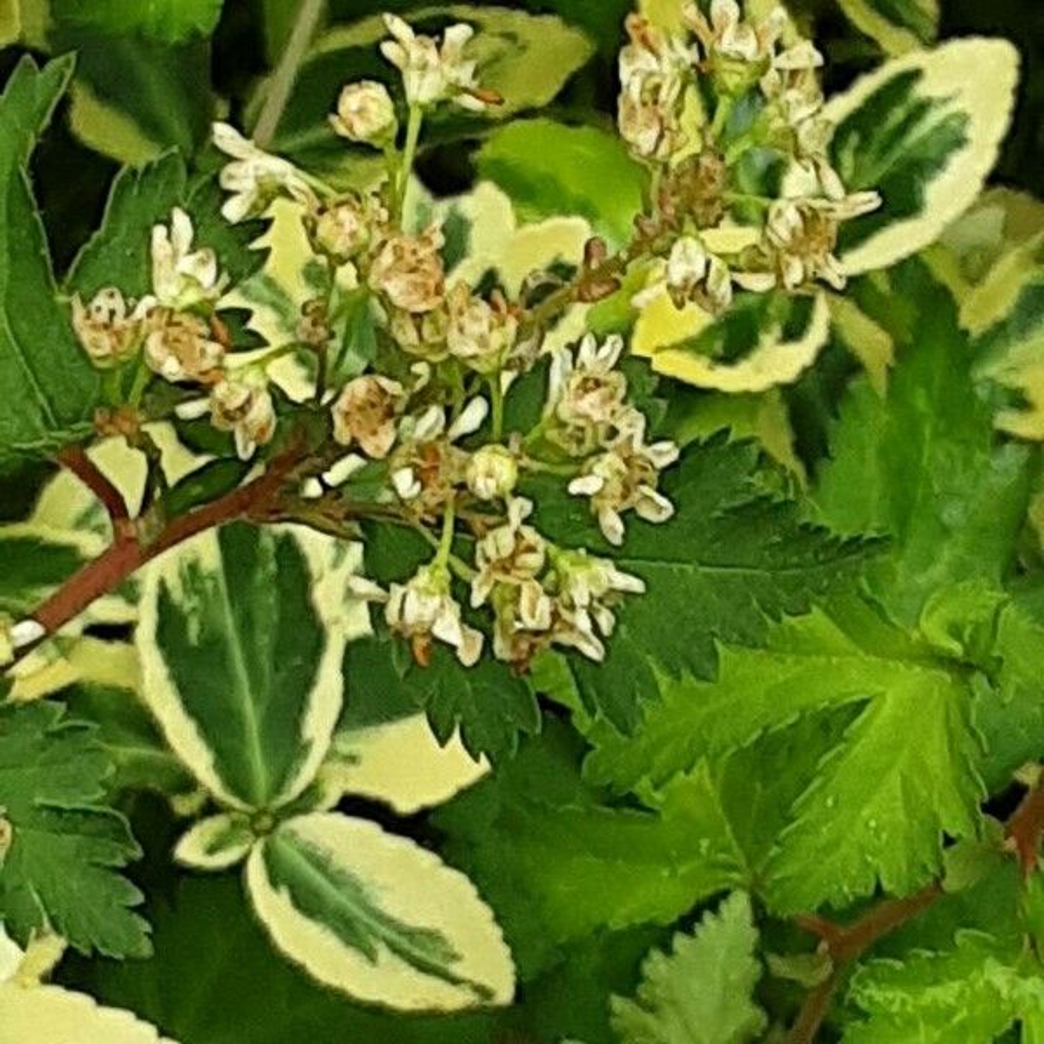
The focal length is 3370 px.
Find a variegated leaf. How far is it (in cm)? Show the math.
Location: (247, 655)
Endpoints: (244, 808), (251, 526)
Apparent size = sqrt((251 - 244)**2 + (808 - 526)**2) = 282 px
Real size ~ 2.4 cm
Distance = focal length * real size / apparent size = 3370 * 2.4 / 282 = 28.7 cm
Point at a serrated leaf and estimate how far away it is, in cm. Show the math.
Location: (924, 461)
Endpoints: (914, 263), (917, 618)
Apparent size = sqrt((917 - 914)**2 + (618 - 263)**2) = 355 px
Real size ~ 3.0 cm
Distance = focal length * real size / apparent size = 3370 * 3.0 / 355 = 28.5 cm
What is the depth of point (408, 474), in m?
0.22
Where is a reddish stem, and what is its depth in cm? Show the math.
Location: (169, 538)
Endpoints: (20, 649), (294, 465)
Apparent size = sqrt((294 - 20)**2 + (649 - 465)**2) = 330 px
Real size ~ 2.3 cm
Distance = focal length * real size / apparent size = 3370 * 2.3 / 330 = 23.5 cm
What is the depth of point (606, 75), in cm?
32.5
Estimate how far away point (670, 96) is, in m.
0.23
